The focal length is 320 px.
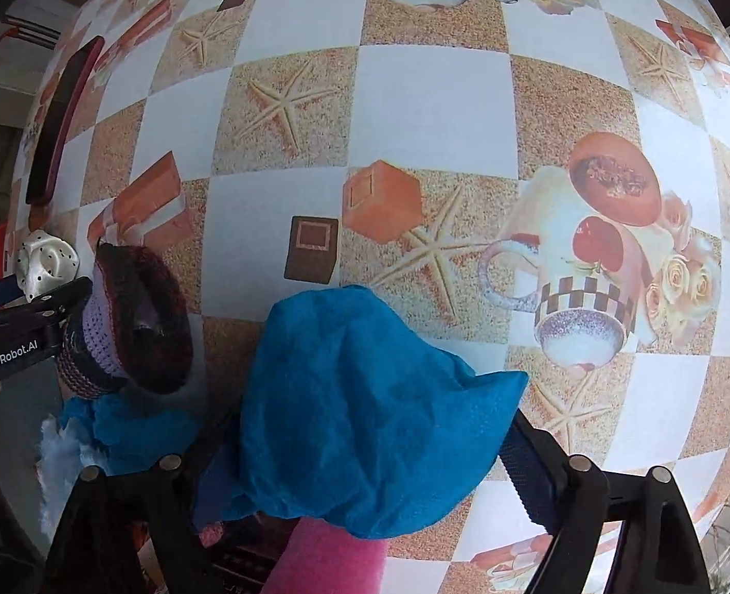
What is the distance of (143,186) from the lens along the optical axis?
0.439 ft

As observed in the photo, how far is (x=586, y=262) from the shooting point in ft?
0.334

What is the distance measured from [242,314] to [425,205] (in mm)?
86

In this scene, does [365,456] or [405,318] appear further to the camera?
[405,318]

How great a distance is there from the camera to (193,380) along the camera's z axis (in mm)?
137

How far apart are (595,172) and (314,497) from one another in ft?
0.500

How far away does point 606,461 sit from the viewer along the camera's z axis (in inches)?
4.14

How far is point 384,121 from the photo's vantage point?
0.364 ft

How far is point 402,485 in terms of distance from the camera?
69 millimetres

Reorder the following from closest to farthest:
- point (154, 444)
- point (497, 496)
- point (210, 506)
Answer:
1. point (210, 506)
2. point (154, 444)
3. point (497, 496)

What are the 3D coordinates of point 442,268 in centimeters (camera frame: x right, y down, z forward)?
(2.8, -1.0, 11.3)

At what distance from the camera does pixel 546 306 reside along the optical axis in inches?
4.20

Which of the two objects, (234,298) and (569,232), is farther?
(234,298)

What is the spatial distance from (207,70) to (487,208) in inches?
6.20

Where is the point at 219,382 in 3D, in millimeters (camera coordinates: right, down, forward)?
(-68, 39, 134)

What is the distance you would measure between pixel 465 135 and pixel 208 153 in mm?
113

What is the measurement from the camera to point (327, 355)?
81 millimetres

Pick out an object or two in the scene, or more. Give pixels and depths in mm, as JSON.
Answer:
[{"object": "pink sponge", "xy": [320, 572], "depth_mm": 95}]
